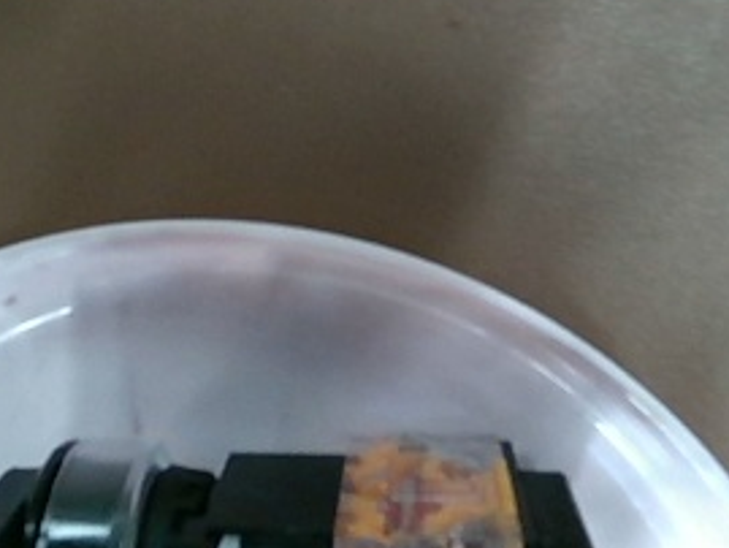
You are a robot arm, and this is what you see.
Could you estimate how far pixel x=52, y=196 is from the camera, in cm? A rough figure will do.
16 centimetres
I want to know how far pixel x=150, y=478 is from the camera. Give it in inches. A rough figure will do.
6 inches
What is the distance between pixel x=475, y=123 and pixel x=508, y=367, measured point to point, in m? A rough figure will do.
0.04 metres
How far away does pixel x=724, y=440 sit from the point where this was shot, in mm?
165 millimetres
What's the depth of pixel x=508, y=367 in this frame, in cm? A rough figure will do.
16 centimetres
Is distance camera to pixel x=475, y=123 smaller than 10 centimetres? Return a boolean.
false
